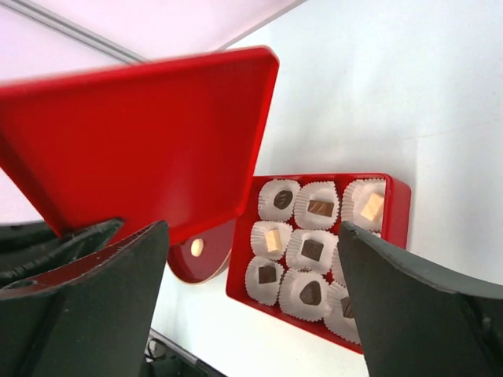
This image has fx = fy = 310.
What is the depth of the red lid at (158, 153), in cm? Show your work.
Physical size ≈ 19.6 cm
Edges: (10, 177), (261, 138)
Size in the image = √((261 - 10)² + (177 - 138)²) = 254 px
Distance = focal length · physical size / size in the image = 310 · 19.6 / 254 = 23.9 cm
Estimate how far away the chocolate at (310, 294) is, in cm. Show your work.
Physical size ≈ 3.0 cm
Edges: (310, 282), (310, 304)
Size in the image = 304 - 282 = 22 px
Distance = focal length · physical size / size in the image = 310 · 3.0 / 22 = 42.3 cm
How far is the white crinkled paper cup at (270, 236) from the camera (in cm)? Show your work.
Physical size ≈ 5.9 cm
Edges: (265, 257), (274, 221)
Size in the image = √((274 - 265)² + (257 - 221)²) = 37 px
Distance = focal length · physical size / size in the image = 310 · 5.9 / 37 = 49.4 cm
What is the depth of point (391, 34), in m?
0.433
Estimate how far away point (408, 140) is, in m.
0.388
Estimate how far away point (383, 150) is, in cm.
41.0
